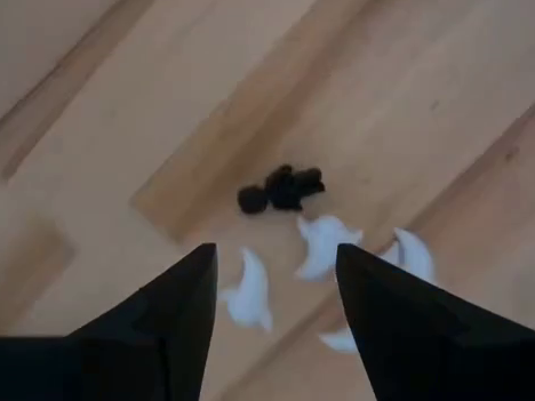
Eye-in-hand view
Question: Estimate how much forward motion is left before the fingertips come level with the small black trinket.
A: 46mm
B: 23mm
Answer: A

